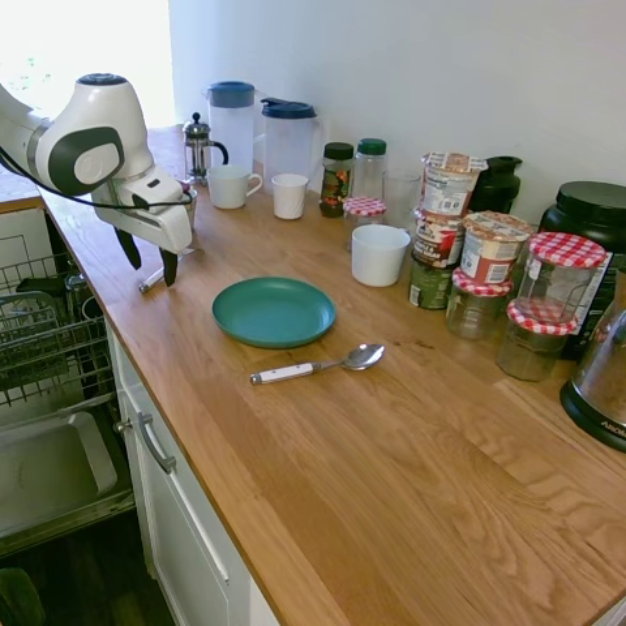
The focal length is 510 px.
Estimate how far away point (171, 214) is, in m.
0.754
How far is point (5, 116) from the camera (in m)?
0.673
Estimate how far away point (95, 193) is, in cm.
83.7
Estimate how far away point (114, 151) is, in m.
0.673
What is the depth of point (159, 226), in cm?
77.9
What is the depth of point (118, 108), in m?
0.669
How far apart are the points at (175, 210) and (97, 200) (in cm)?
17.1
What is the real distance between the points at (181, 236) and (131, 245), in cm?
15.6
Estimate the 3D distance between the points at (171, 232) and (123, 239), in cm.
16.4
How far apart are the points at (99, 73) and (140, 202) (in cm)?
17.6
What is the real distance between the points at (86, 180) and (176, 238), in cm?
16.1
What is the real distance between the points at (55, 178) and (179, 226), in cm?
19.2
